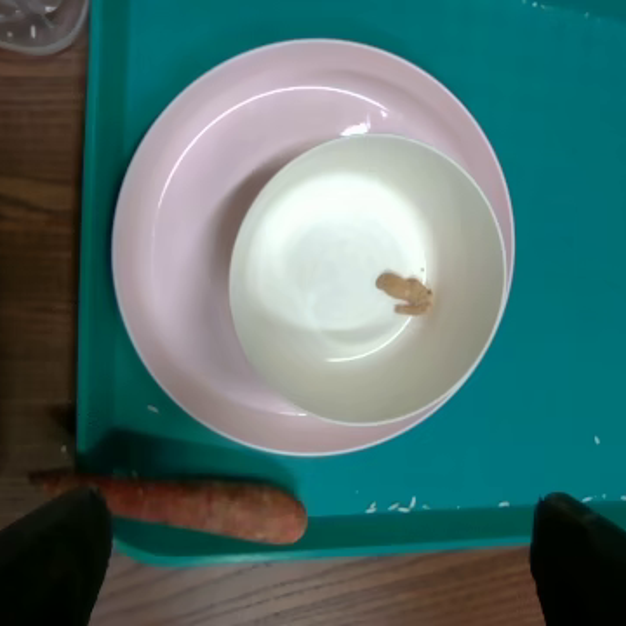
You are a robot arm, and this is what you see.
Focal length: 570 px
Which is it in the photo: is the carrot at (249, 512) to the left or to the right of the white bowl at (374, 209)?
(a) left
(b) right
(a) left
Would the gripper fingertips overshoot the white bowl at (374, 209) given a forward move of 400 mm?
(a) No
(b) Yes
(b) Yes
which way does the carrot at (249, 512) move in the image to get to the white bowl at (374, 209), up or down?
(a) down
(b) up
(b) up
